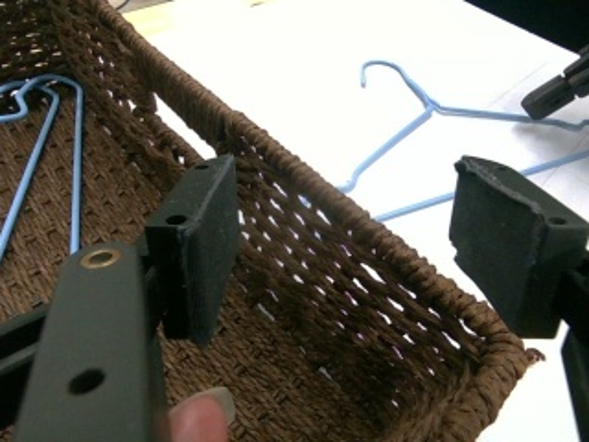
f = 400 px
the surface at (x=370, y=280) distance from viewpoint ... 15.5 centimeters
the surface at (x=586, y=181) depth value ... 34.7 centimeters
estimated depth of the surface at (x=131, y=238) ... 26.6 centimeters
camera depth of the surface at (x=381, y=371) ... 17.8 centimeters
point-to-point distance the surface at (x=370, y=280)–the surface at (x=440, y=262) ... 14.4 centimeters
